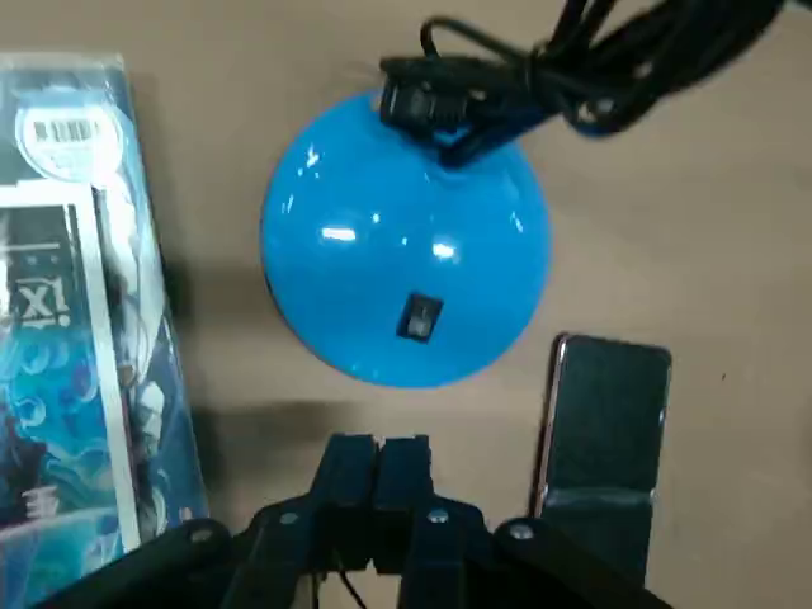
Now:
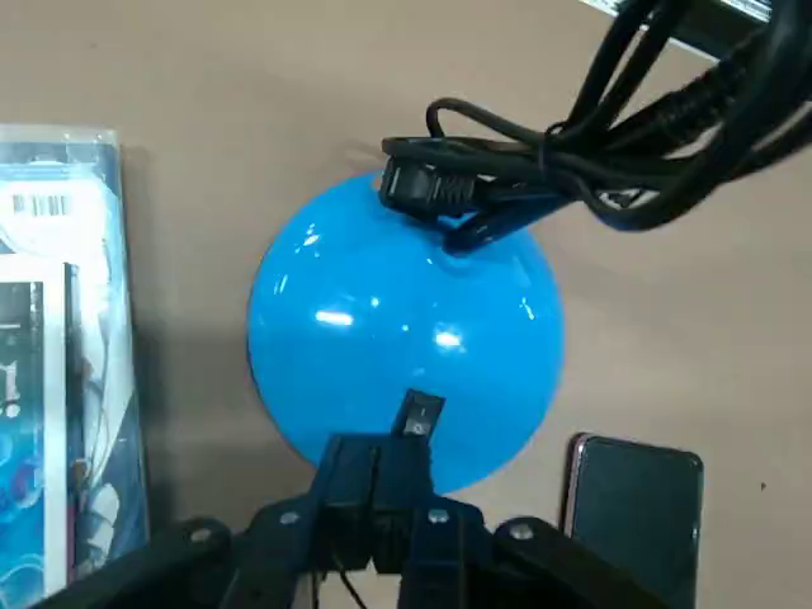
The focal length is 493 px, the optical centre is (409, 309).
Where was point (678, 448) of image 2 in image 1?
[650, 344]
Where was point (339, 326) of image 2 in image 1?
[344, 243]
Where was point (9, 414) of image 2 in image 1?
[61, 323]
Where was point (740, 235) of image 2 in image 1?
[719, 147]
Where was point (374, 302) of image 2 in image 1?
[376, 218]
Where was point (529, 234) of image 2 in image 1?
[518, 148]
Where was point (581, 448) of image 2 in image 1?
[564, 347]
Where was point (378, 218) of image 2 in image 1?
[378, 137]
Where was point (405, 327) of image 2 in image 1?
[404, 241]
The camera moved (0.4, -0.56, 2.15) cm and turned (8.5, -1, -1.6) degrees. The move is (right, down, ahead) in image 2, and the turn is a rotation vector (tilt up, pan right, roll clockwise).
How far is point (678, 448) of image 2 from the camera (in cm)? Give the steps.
Same point in image 1: (650, 344)
Lens distortion: small
Without the rotation = (650, 344) rotated by (-8.5, 1, 1.6) degrees = (664, 427)
Disparity in y = 427 - 448 = -21 px
Pixels from centre = 427 - 309 = 118 px
Depth = (focal length × move down - pixels from centre × move ahead) / disparity = (493 × (-0.56) - 118 × 2.15) / (-21) = (-276.08 - 253.7) / (-21) = -529.78 / (-21) = 25.2 cm
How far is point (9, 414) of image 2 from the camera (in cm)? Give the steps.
Same point in image 1: (61, 323)
Lens distortion: small
Without the rotation = (61, 323) rotated by (-8.5, 1, 1.6) degrees = (68, 387)
Disparity in x = 68 - 9 = 59 px
Pixels from centre = 68 - 409 = -341 px
Depth = (focal length × move right - pixels from centre × move ahead) / disparity = (493 × 0.4 - (-341) × 2.15) / 59 = (197.2 - (-733.15)) / 59 = 930.35 / 59 = 15.8 cm
